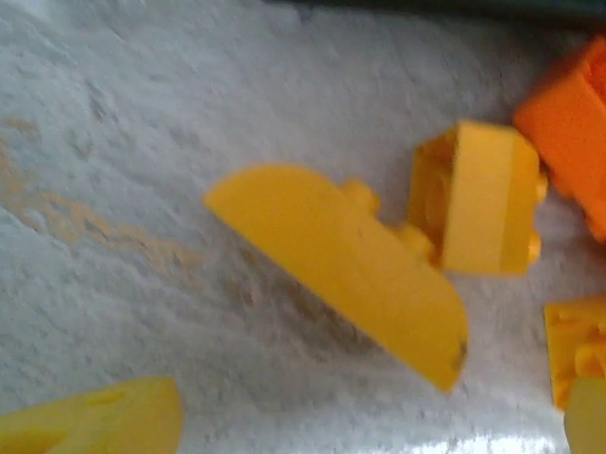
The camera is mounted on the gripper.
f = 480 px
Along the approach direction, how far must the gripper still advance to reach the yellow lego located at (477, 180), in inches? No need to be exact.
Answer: 1 in.
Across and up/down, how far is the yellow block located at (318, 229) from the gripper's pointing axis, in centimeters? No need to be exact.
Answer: Left by 1 cm, up by 3 cm.
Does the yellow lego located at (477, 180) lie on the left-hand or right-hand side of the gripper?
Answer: Right.
